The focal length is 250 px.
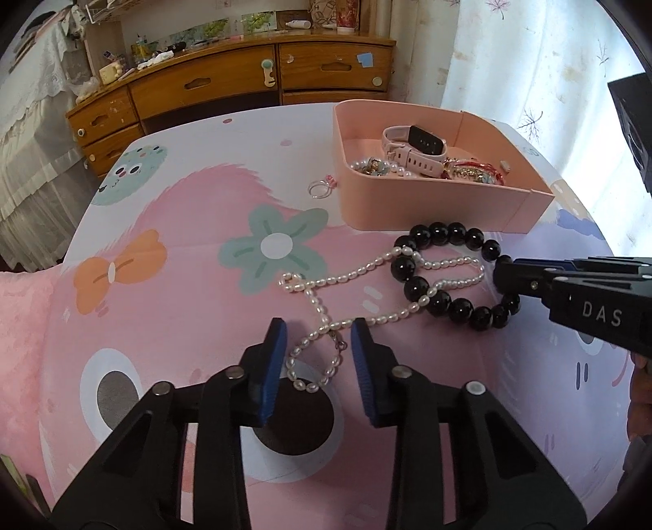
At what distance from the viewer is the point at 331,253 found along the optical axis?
0.161 metres

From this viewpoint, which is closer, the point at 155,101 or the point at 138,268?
the point at 138,268

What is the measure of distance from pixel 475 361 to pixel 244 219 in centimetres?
18.3

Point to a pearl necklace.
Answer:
(352, 277)

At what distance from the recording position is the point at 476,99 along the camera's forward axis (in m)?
0.362

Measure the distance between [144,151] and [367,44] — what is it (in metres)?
0.662

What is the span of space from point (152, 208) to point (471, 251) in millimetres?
270

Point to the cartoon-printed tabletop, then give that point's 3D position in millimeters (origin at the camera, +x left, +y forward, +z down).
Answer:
(171, 212), at (127, 185, -37)

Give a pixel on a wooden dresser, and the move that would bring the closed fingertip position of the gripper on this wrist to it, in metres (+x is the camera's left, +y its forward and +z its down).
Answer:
(244, 82), offset (0.225, 0.461, -0.552)

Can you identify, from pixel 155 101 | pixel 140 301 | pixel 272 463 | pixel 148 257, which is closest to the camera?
pixel 272 463

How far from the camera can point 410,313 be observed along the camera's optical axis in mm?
136

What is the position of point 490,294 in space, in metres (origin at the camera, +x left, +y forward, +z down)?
(-0.116, 0.141, 0.026)

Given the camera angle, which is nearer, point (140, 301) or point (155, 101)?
point (140, 301)

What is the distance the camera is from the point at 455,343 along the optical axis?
12.3cm

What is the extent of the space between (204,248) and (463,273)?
181mm

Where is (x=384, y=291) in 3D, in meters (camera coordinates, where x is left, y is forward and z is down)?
(-0.039, 0.145, 0.021)

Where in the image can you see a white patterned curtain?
(529,61)

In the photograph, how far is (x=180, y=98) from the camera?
0.585 m

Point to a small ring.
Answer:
[320,188]

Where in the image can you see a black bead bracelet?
(448, 236)

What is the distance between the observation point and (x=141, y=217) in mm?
183

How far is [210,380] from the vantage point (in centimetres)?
6.8

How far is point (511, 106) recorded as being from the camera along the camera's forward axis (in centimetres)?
31.9
